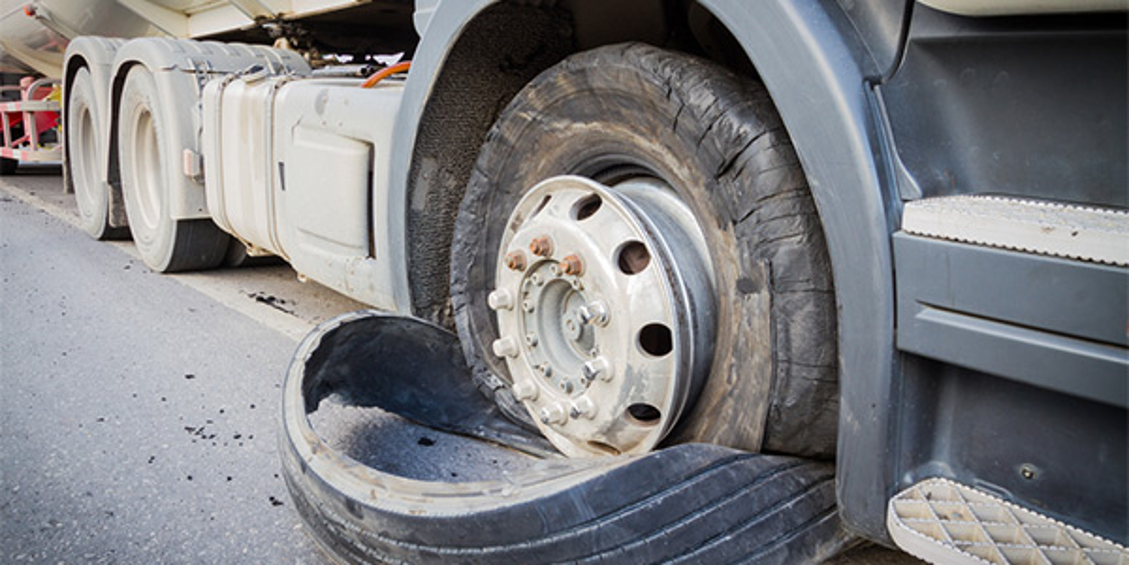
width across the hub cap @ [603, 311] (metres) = 0.54
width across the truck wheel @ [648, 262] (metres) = 0.85
